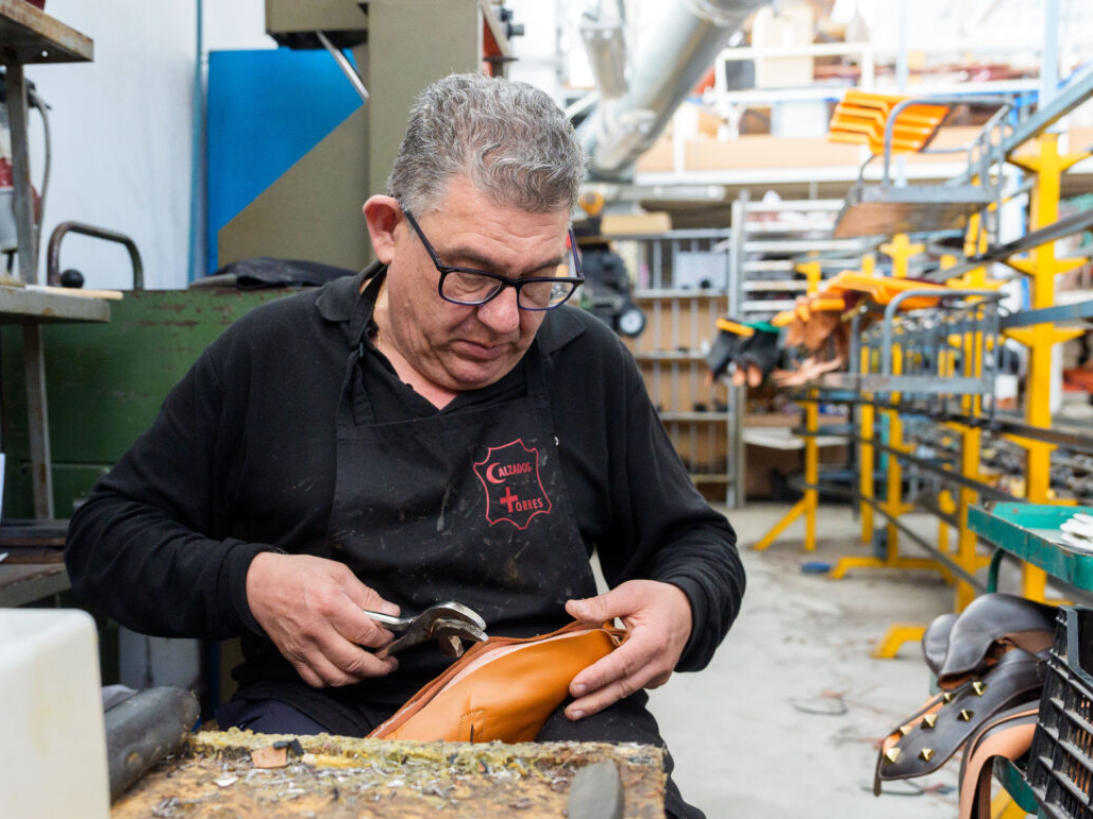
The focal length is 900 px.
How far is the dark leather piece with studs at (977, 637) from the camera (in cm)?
130.2
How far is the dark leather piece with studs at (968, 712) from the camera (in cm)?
121.8
